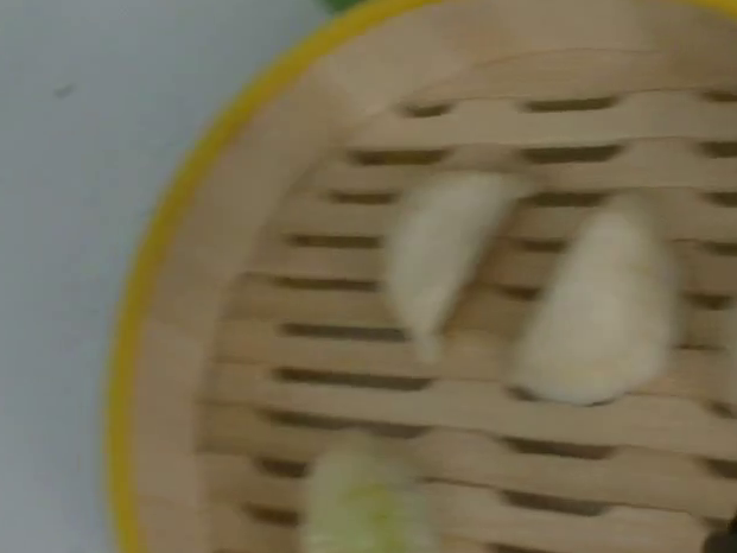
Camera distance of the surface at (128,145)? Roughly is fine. approx. 410 mm
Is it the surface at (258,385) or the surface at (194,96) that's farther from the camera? the surface at (194,96)
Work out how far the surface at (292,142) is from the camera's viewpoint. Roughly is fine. approx. 317 mm
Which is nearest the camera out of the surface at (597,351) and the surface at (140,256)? the surface at (597,351)
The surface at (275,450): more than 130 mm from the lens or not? yes
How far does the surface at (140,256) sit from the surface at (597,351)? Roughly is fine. approx. 132 mm
